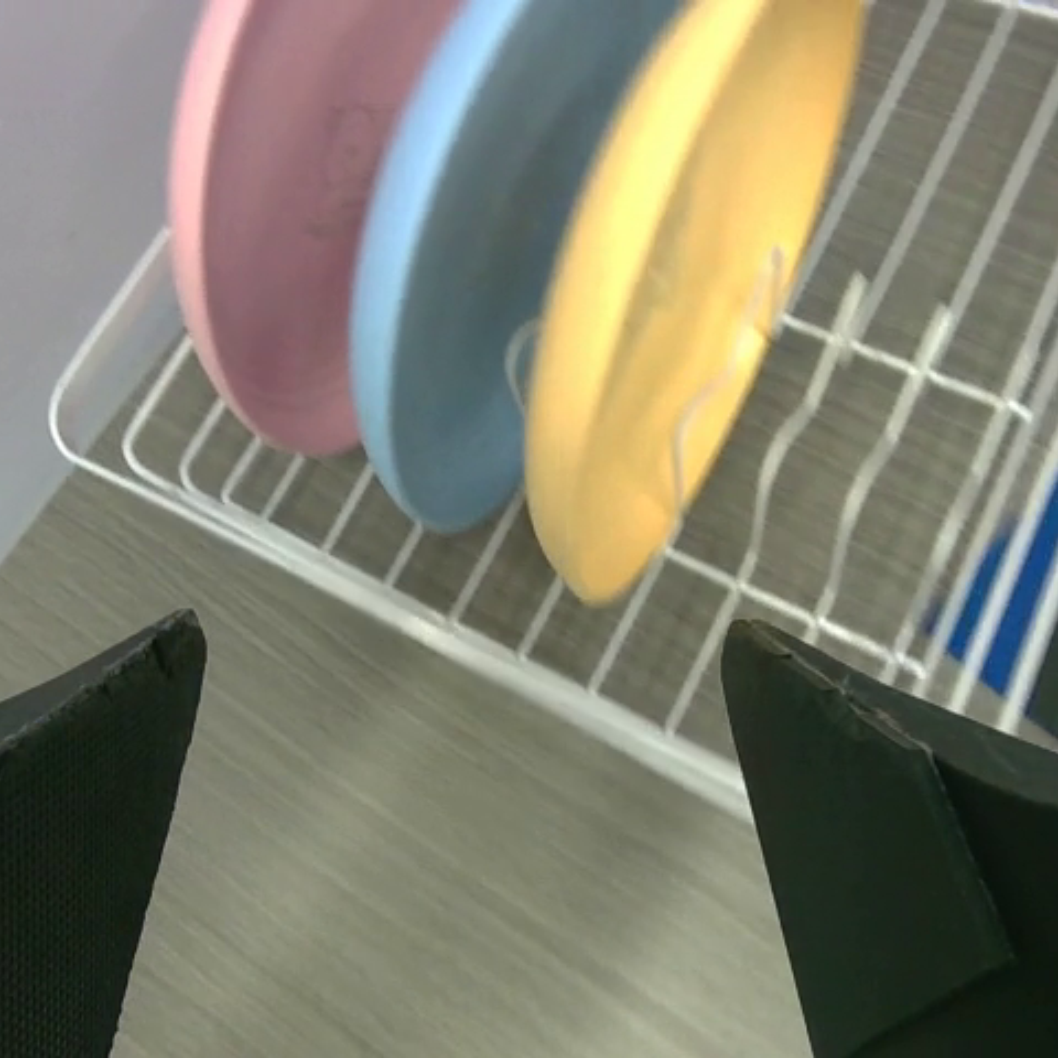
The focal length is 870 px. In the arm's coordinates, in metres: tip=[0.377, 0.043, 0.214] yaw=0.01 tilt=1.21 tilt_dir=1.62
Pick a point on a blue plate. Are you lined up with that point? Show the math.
Blue plate: at (452, 424)
Where the gripper would land if lowered vertically: (531, 745)
Gap right in the picture ≈ -0.019 m
Gap up in the picture ≈ 0.091 m
Picture right, in the arm's axes = (cos(yaw), sin(yaw)) = (cos(0.01), sin(0.01)) = (1.000, 0.010)
Picture up, in the arm's axes = (-sin(yaw), cos(yaw)) = (-0.010, 1.000)
Move = gap right × picture right + gap up × picture up = -0.019 × (1.000, 0.010) + 0.091 × (-0.010, 1.000) = (-0.020, 0.091) m
Goal = tip + move = (0.377, 0.043) + (-0.020, 0.091) = (0.357, 0.134) m
Distance to move = √((-0.020)² + 0.091²) = 0.093 m
Lined up (within 0.02 m)? 0.093 ≥ 0.02, so no
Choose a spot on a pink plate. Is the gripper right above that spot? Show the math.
Pink plate: at (296, 87)
Where the gripper would land if lowered vertically: (531, 745)
Gap right in the picture ≈ -0.056 m
Gap up in the picture ≈ 0.168 m
Picture right, in the arm's axes = (cos(yaw), sin(yaw)) = (cos(0.01), sin(0.01)) = (1.000, 0.010)
Picture up, in the arm's axes = (-sin(yaw), cos(yaw)) = (-0.010, 1.000)
Move = gap right × picture right + gap up × picture up = -0.056 × (1.000, 0.010) + 0.168 × (-0.010, 1.000) = (-0.058, 0.167) m
Goal = tip + move = (0.377, 0.043) + (-0.058, 0.167) = (0.319, 0.210) m
Distance to move = √((-0.058)² + 0.167²) = 0.177 m
Lined up (within 0.02 m)? 0.177 ≥ 0.02, so no
